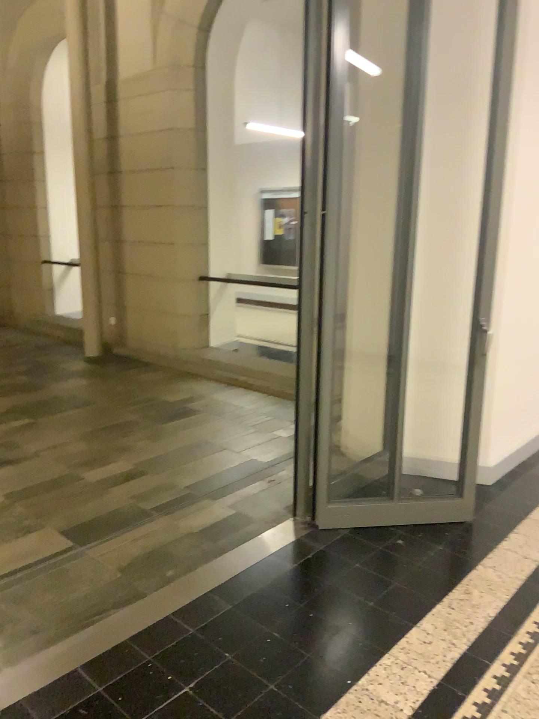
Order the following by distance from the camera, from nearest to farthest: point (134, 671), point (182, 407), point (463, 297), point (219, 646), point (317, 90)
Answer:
point (134, 671)
point (219, 646)
point (317, 90)
point (463, 297)
point (182, 407)

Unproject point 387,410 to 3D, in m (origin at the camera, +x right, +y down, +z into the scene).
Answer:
(0.73, 0.36, 3.66)

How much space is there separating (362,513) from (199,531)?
820 millimetres

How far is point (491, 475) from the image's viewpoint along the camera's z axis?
3586 mm

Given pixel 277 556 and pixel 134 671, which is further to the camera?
pixel 277 556

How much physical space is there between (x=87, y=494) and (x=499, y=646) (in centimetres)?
222

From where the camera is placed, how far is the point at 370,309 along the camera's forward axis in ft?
12.1

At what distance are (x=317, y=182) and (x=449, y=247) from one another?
3.68ft

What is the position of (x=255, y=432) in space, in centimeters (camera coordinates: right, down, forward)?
(-9, 59, 439)

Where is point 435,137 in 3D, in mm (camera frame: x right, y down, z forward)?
(919, -1179, 3293)

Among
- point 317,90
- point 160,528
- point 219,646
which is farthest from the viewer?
point 160,528

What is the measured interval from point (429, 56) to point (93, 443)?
3.17 meters

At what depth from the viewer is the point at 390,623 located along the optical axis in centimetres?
230

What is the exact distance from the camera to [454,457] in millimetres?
3607

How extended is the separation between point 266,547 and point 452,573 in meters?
0.84

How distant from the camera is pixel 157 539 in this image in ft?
9.47

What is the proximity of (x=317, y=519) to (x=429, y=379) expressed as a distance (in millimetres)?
1168

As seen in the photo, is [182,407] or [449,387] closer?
[449,387]

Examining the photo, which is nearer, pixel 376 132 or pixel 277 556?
pixel 277 556

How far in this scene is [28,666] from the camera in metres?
2.04

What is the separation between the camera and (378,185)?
3.57 m

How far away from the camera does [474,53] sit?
315cm

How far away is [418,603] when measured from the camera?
2.42 meters
